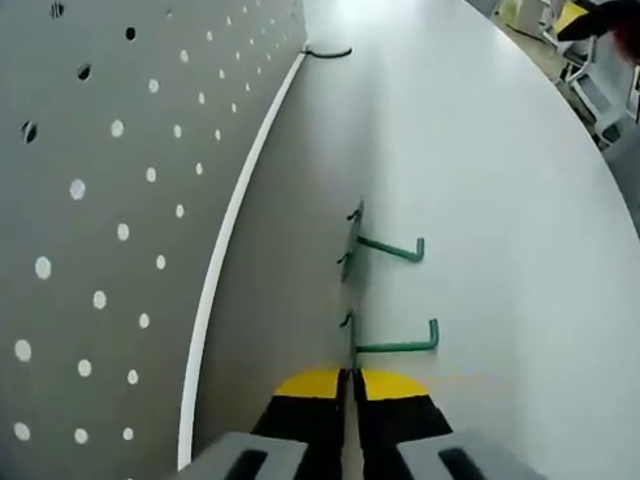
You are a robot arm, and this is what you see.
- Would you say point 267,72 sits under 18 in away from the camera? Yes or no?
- yes
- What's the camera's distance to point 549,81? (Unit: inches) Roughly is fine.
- about 10 in
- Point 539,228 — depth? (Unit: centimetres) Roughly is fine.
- about 14 cm
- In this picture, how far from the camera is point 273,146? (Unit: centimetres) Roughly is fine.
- about 20 cm
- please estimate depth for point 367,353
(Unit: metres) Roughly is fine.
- about 0.12 m
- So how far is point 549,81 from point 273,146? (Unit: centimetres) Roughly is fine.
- about 40 cm
